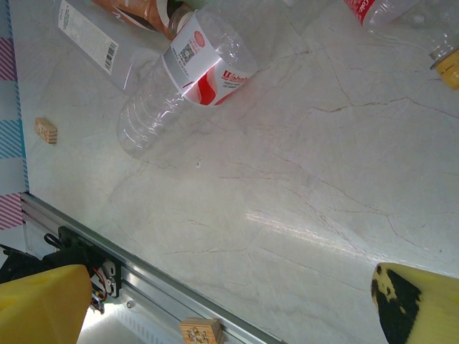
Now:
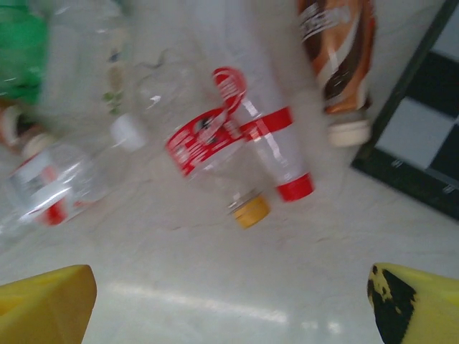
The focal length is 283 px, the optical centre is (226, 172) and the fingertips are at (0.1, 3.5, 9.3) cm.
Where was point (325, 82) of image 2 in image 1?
out of view
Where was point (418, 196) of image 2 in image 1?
out of view
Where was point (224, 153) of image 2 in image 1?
out of view
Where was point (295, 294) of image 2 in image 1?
out of view
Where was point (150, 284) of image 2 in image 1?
[302, 179]
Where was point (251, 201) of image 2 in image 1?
out of view
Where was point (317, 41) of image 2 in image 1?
out of view
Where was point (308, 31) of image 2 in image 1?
out of view
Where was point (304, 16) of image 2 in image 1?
out of view
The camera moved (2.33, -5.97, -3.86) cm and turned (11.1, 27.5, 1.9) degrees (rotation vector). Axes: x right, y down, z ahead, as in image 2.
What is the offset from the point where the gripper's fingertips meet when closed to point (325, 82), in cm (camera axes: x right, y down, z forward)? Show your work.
Match in image 1: out of view, so can't triangulate
Depth ≈ 22.3 cm
Right of the camera = (x − centre x) × depth / focal length = (325 − 226) × 22.3 / 283 = 7.8 cm
Down from the camera = (y − centre y) × depth / focal length = (82 − 172) × 22.3 / 283 = -7.1 cm
Offset = (right, down, depth) − fingertips = (7.8, -7.1, 22.3) − (0.1, 3.5, 9.3) = (7.7, -10.6, 13.0) cm
Is that point where the fingertips would close? no
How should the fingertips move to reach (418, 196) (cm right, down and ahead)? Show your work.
Match in image 1: out of view, so can't triangulate
Depth ≈ 23.0 cm
Right of the camera ≈ 15.8 cm
Down from the camera ≈ 2.0 cm
Offset = (right, down, depth) − fingertips = (15.8, 2.0, 23.0) − (0.1, 3.5, 9.3) = (15.7, -1.5, 13.7) cm
Is that point where the fingertips would close? no
